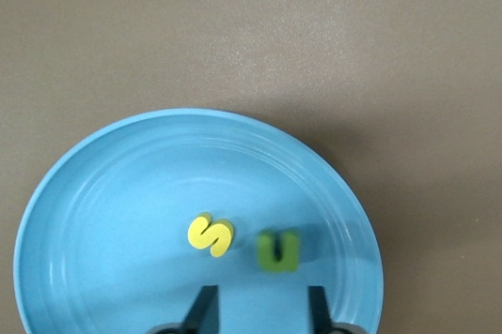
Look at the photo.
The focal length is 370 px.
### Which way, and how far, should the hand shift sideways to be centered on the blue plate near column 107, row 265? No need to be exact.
Close to 9 cm left.

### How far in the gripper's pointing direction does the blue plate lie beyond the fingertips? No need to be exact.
4 cm from the fingertips.

